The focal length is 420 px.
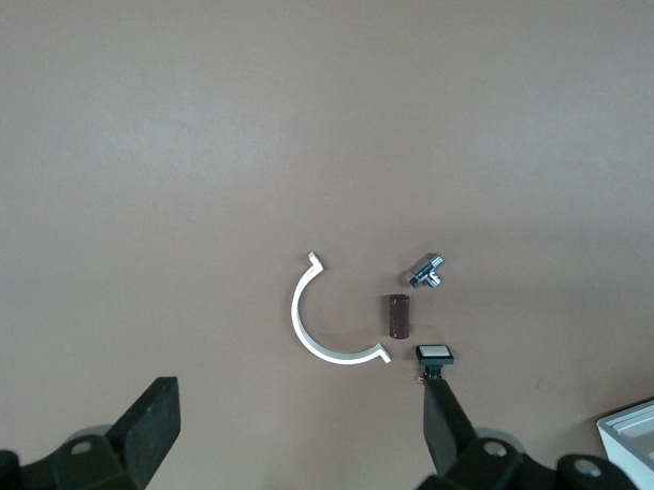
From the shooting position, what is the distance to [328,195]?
0.602 m

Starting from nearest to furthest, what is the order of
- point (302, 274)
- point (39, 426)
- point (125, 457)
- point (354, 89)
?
point (125, 457) → point (354, 89) → point (302, 274) → point (39, 426)

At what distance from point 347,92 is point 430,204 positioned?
0.646 ft

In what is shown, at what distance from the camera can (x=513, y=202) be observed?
602mm

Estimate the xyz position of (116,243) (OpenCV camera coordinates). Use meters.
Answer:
(-0.312, -0.003, 0.615)

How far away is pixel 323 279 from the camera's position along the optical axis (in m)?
0.623

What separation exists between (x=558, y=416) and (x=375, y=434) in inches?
11.59

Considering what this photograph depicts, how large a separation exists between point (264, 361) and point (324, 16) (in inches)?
19.95

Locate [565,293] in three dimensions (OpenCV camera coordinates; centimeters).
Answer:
(36.0, 7.4, 62.4)

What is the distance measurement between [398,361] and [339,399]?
0.111 metres

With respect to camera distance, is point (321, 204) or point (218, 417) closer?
point (321, 204)

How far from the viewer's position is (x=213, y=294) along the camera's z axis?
2.058ft

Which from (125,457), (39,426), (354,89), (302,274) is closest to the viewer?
(125,457)

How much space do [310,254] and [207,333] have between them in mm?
204

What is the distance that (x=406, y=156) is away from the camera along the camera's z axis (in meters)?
0.593

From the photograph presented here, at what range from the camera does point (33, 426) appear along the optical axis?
66.3cm

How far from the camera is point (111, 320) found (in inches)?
24.99

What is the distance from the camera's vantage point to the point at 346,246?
0.615 m

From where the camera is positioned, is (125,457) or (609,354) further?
(609,354)

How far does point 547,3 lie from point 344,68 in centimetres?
28.7

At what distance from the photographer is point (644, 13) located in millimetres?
560

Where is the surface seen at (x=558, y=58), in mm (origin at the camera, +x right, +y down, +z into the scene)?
(321, -258, 570)
